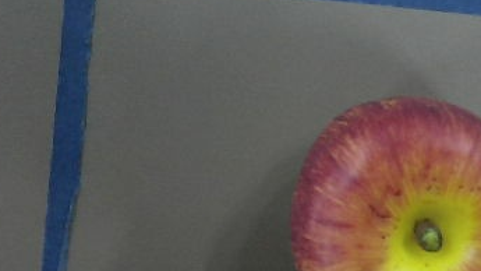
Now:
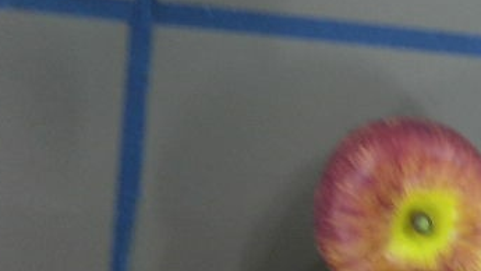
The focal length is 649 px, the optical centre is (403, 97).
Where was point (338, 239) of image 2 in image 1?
[316, 259]
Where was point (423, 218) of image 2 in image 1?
[430, 231]
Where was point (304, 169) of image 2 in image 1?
[286, 157]
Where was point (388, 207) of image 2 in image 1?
[383, 217]
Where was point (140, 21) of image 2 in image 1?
out of view
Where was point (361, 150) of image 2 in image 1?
[348, 143]
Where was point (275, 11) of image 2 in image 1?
out of view
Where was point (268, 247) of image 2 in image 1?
[241, 252]
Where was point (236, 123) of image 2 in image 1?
[201, 100]
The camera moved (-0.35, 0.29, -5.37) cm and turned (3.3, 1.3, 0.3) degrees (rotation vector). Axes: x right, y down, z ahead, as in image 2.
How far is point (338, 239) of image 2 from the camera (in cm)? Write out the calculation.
Same point in image 1: (316, 259)
Lens distortion: small
Corrected for the turn = (316, 259) rotated by (-3.3, -1.3, -0.3) degrees = (300, 300)
Parallax in y = 300 - 239 = 61 px
Pixels from centre = 300 - 97 = 203 px
Depth = (focal length · move down - pixels from centre · move ahead) / parallax = (649 · 0.29 - 203 · (-5.37)) / 61 = (188.21 - (-1090.11)) / 61 = 1278.32 / 61 = 21.0 cm
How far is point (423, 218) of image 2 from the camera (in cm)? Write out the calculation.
Same point in image 1: (430, 231)
Lens distortion: small
Corrected for the turn = (430, 231) rotated by (-3.3, -1.3, -0.3) degrees = (416, 270)
Parallax in y = 270 - 218 = 52 px
Pixels from centre = 270 - 97 = 173 px
Depth = (focal length · move down - pixels from centre · move ahead) / parallax = (649 · 0.29 - 173 · (-5.37)) / 52 = (188.21 - (-929.01)) / 52 = 1117.22 / 52 = 21.5 cm
